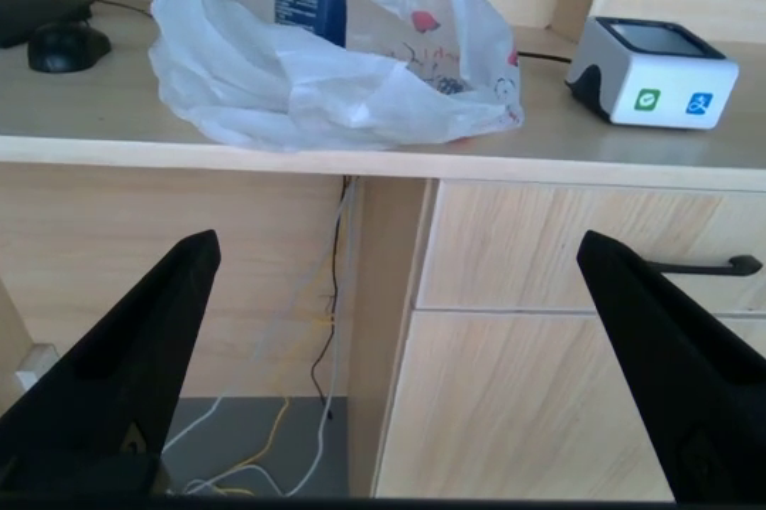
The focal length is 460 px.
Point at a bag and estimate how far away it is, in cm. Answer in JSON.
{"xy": [275, 91], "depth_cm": 28.7}
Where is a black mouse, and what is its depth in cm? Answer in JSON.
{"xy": [67, 47], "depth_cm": 40.8}
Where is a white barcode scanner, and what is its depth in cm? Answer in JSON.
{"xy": [650, 77], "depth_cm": 36.6}
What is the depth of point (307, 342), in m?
1.07
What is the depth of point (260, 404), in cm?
115.4
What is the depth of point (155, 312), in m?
0.09
